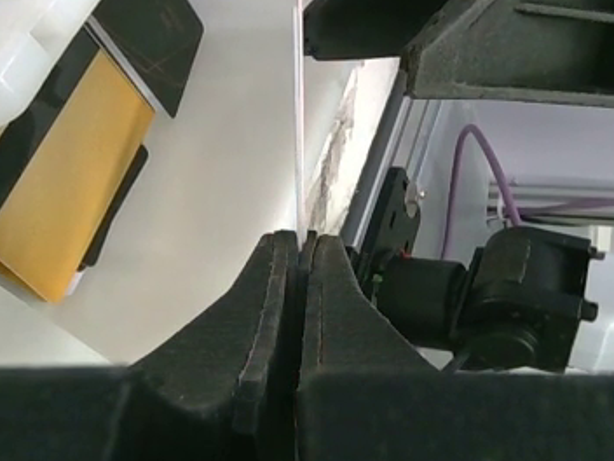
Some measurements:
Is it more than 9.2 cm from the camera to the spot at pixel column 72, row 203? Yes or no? Yes
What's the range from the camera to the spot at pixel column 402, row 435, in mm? 32 mm
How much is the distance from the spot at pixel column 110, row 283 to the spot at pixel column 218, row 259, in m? 0.04 m
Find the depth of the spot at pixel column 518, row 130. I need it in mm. 736 mm
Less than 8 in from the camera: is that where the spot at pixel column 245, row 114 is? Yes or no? No
